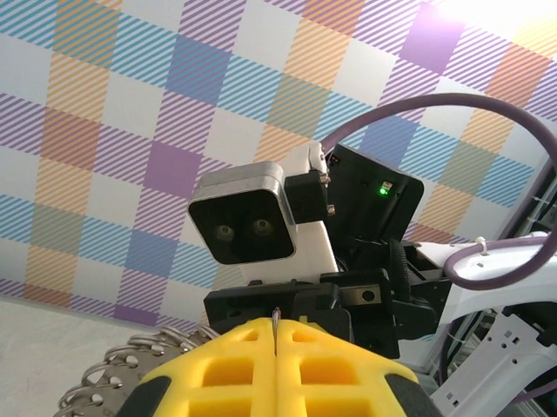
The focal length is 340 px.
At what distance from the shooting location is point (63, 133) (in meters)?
0.572

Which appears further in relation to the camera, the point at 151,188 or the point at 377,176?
the point at 151,188

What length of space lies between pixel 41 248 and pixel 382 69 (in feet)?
2.301

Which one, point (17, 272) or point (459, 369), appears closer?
point (459, 369)

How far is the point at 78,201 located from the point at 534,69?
846 millimetres

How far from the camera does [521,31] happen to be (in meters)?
0.570

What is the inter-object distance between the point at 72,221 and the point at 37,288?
17.0 cm

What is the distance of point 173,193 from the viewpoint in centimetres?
62.5

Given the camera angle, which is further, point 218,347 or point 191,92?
point 191,92

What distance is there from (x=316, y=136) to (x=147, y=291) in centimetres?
45.4

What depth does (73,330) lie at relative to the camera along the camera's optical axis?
58.4 centimetres

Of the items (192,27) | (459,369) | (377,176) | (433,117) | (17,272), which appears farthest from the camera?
(17,272)

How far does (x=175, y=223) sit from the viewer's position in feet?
2.119

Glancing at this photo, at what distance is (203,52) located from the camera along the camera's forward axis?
1.787ft

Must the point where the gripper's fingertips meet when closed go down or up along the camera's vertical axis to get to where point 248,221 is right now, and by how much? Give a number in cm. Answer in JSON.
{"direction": "up", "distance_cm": 3.0}

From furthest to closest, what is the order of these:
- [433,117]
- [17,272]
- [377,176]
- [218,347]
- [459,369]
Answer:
[17,272], [433,117], [459,369], [377,176], [218,347]

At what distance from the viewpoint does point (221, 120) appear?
1.920ft

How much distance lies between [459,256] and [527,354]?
17.3 cm

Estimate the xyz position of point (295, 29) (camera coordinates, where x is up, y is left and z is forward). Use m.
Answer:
(0.287, -0.035, 0.542)

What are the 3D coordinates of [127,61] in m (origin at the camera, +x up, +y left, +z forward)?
(0.237, 0.233, 0.540)

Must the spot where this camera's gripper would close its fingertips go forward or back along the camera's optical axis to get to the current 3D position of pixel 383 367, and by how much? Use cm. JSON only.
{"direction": "back", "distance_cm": 2.7}

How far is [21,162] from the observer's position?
58.3 centimetres

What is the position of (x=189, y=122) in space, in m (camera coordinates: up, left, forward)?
(0.150, 0.144, 0.582)

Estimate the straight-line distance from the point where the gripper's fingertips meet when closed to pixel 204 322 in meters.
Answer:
0.687

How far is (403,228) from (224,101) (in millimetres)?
419

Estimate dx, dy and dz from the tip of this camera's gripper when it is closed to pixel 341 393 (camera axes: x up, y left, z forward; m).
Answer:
(0.003, -0.011, -0.034)

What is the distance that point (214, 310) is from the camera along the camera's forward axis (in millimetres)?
177
